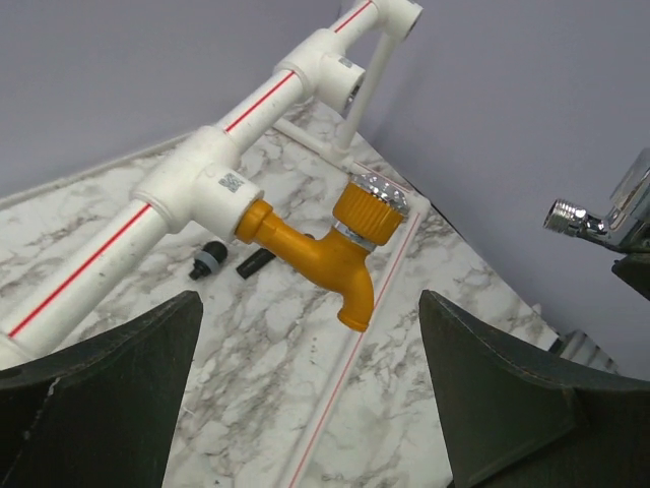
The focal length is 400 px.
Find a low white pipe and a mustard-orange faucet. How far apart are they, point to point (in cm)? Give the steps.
Low white pipe: at (37, 325), depth ≈ 16.6 cm
Mustard-orange faucet: at (371, 208), depth ≈ 21.4 cm
Gap in the image plane ≈ 15.5 cm
Depth gap = 21.4 − 16.6 = 4.8 cm
Total distance = √(gap in the image plane² + depth gap²) = √(15.5² + 4.8²) = 16.2 cm
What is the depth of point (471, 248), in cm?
83.6
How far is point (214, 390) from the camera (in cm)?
53.1
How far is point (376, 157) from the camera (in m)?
0.83
